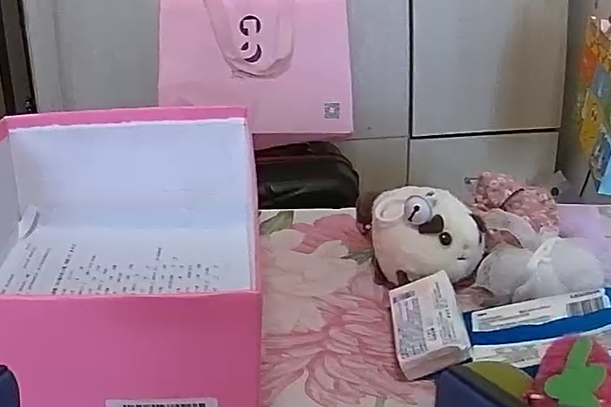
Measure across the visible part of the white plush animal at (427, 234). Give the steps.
Physical size ≈ 7.9 cm
Endpoints: (370, 237), (482, 232)
Size in the image = √((482 − 370)² + (237 − 232)²) = 112 px
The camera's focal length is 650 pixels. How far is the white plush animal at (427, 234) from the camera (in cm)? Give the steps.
Depth = focal length × physical size ÷ size in the image = 650 × 7.9 ÷ 112 = 45.8 cm
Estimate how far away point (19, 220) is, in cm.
54.8
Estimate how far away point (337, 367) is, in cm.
38.3
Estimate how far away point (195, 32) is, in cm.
105.1
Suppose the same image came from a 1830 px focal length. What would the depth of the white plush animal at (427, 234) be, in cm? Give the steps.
Depth = focal length × physical size ÷ size in the image = 1830 × 7.9 ÷ 112 = 129.1 cm
